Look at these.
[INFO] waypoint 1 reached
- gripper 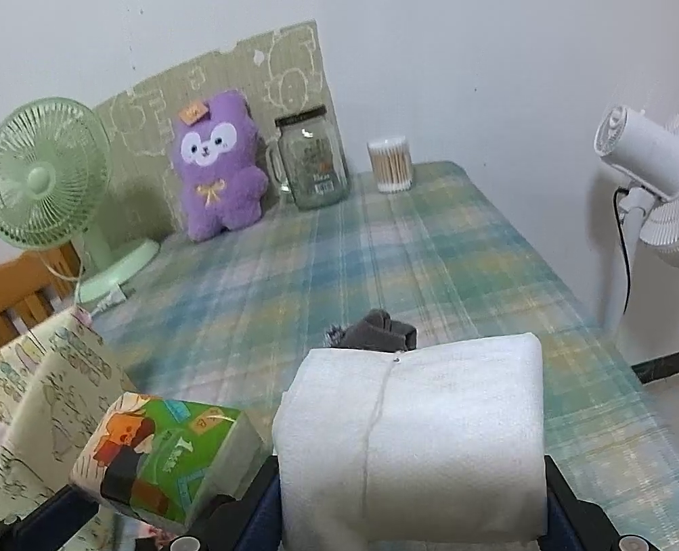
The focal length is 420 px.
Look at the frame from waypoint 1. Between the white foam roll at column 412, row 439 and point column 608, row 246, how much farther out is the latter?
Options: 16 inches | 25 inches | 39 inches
25 inches
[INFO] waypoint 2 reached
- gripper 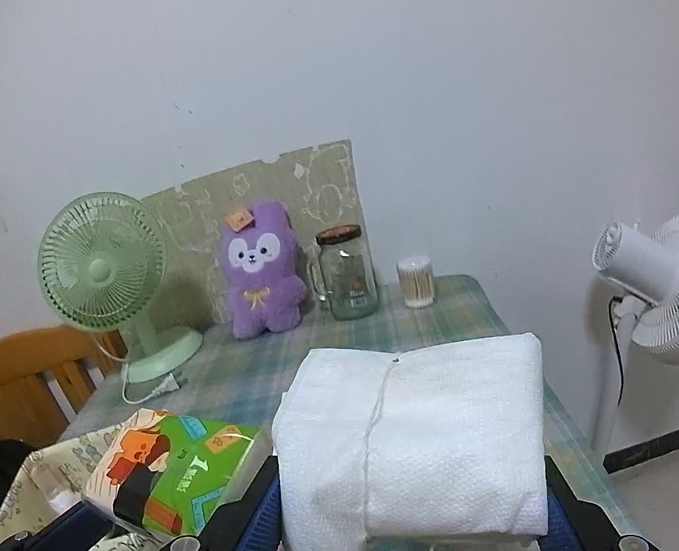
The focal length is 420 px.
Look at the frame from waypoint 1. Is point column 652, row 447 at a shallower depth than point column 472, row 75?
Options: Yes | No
Yes
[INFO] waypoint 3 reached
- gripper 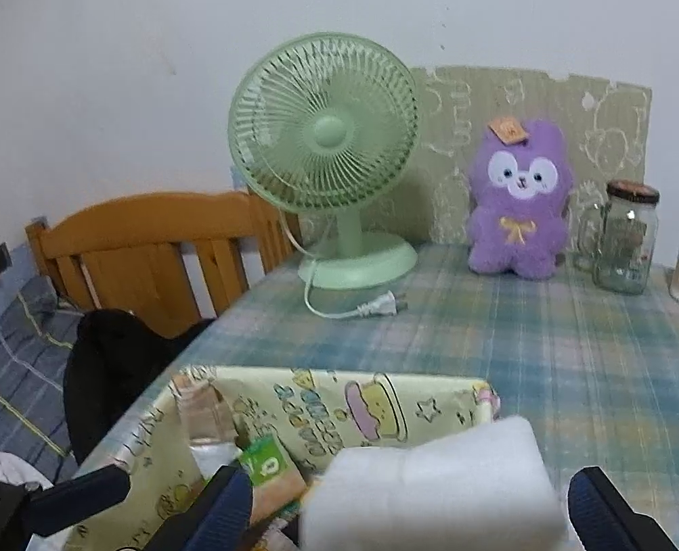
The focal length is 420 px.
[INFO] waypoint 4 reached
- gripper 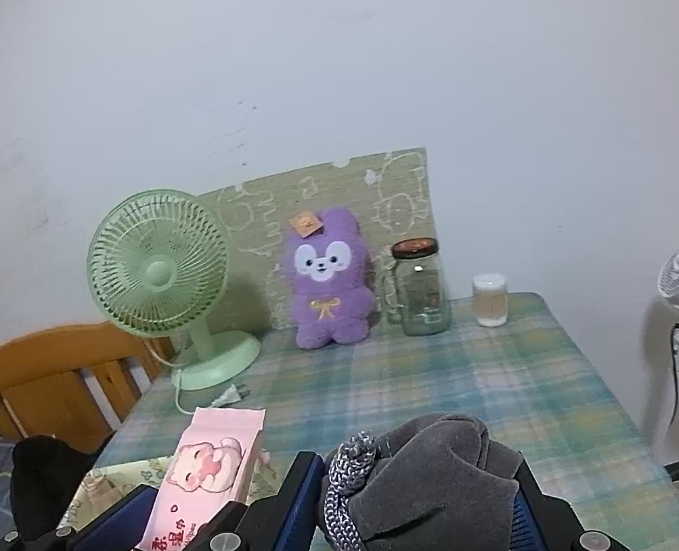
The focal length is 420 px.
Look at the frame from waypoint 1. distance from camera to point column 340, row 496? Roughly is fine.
4 inches
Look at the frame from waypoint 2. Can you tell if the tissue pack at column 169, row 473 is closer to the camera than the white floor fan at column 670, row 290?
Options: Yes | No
Yes
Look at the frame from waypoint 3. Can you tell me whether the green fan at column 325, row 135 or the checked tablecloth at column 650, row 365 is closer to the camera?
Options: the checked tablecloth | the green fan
the checked tablecloth
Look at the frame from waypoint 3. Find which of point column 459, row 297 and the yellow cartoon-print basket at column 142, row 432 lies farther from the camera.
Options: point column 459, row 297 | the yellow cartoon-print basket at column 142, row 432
point column 459, row 297
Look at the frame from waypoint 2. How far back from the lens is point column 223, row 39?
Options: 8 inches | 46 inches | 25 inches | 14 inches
25 inches
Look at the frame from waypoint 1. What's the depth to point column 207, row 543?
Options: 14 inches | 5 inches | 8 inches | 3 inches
3 inches
